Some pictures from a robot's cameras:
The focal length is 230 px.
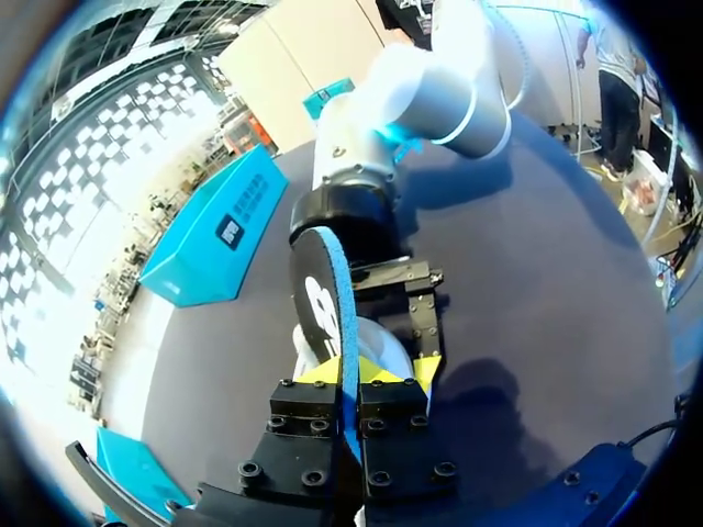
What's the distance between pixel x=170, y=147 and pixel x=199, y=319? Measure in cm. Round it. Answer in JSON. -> {"value_cm": 684}
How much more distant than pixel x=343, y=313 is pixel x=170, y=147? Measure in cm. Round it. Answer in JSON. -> {"value_cm": 415}
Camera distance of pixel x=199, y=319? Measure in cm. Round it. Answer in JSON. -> {"value_cm": 41}
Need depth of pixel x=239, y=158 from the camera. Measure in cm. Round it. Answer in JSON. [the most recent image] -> {"value_cm": 53}
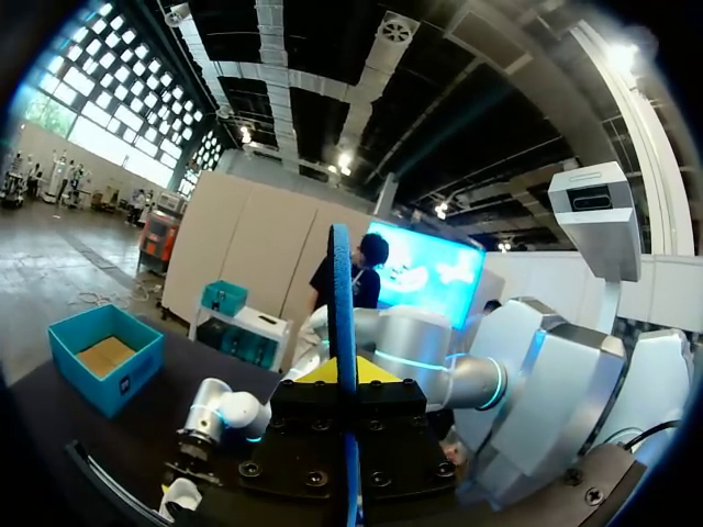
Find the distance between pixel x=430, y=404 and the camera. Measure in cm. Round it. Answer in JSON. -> {"value_cm": 32}
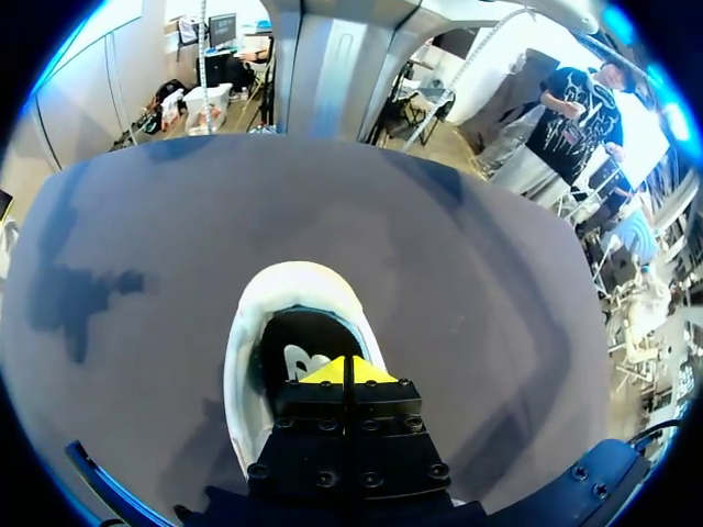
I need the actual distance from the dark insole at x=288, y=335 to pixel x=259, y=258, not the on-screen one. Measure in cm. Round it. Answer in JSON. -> {"value_cm": 13}
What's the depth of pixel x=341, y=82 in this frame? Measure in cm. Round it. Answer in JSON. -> {"value_cm": 43}
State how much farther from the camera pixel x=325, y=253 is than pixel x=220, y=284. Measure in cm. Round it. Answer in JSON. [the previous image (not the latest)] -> {"value_cm": 40}
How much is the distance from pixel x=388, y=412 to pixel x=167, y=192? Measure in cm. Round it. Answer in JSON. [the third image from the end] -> {"value_cm": 677}
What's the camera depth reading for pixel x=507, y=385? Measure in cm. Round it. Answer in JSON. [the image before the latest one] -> {"value_cm": 36}
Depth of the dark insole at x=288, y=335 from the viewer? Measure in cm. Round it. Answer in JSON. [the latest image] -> {"value_cm": 11}
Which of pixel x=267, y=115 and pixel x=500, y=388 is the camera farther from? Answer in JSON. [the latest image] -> {"value": "pixel x=267, y=115"}
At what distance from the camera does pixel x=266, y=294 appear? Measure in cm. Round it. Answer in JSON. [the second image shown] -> {"value_cm": 216}
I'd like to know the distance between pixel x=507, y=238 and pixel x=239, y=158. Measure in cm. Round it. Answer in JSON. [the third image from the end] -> {"value_cm": 63}
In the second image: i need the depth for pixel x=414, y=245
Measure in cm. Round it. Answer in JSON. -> {"value_cm": 185}
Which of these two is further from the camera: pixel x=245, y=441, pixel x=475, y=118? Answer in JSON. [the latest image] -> {"value": "pixel x=475, y=118"}
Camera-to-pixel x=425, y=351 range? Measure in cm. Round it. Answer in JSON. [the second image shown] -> {"value_cm": 33}
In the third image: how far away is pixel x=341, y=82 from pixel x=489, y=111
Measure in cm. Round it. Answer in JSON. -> {"value_cm": 269}
